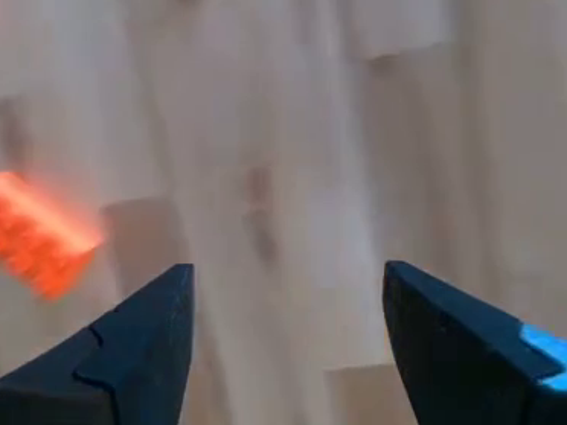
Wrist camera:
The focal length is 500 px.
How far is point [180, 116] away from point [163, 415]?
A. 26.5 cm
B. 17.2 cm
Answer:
B
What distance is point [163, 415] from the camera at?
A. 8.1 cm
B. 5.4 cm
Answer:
A
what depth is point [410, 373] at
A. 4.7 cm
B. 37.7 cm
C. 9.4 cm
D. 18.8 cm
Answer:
C
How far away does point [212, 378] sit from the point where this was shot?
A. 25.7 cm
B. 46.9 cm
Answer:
A
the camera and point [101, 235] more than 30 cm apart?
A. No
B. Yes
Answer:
A
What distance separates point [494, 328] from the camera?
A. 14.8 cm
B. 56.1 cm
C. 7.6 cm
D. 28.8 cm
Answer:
C
